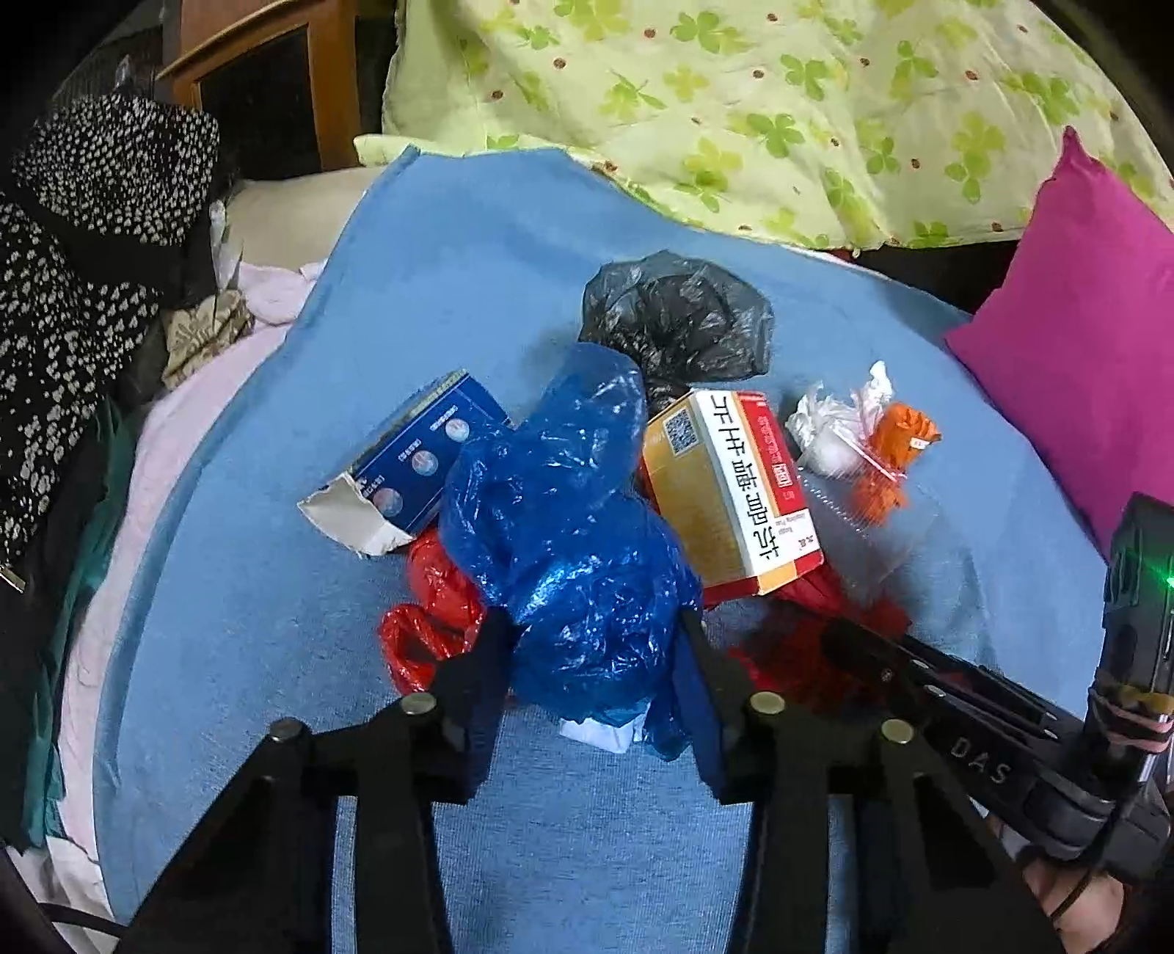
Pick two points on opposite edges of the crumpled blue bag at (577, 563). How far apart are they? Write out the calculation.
True span ~ 5.9 cm
Edges: (480, 591), (676, 536)
Span in pixels = sqrt((676 - 480)**2 + (591 - 536)**2) = 204 px
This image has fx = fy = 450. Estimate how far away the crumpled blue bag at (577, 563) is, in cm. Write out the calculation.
Distance = focal length * true span / span in pixels = 450 * 5.9 / 204 = 13.0 cm
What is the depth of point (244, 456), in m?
0.235
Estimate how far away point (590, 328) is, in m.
0.208
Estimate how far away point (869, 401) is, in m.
0.214
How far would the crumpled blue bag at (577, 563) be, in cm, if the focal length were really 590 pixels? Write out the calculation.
Distance = focal length * true span / span in pixels = 590 * 5.9 / 204 = 17.1 cm
